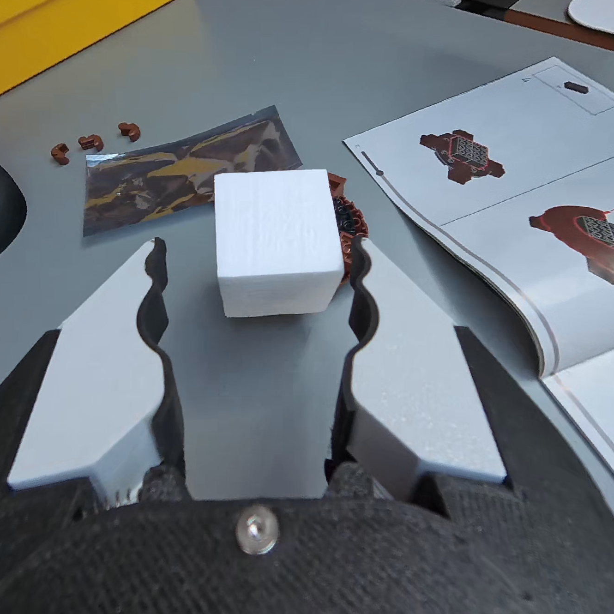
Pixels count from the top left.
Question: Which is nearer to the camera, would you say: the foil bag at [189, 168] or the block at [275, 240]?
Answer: The block

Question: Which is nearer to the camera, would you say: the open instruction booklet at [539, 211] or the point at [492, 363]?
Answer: The point at [492, 363]

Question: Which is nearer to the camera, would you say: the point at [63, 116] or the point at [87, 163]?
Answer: The point at [87, 163]

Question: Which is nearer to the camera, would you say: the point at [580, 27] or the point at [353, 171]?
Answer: The point at [353, 171]

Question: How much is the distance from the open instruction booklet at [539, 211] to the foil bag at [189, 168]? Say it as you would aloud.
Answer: Twenty-two centimetres

